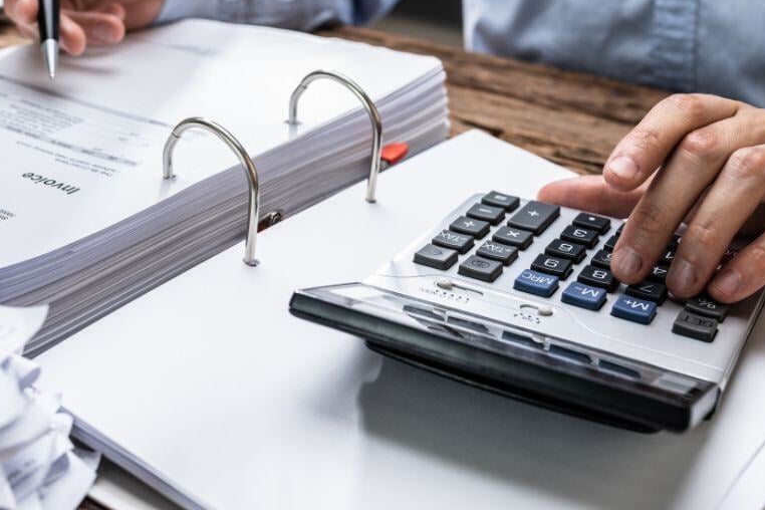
In camera coordinates, the calculator has a depth of 56cm.
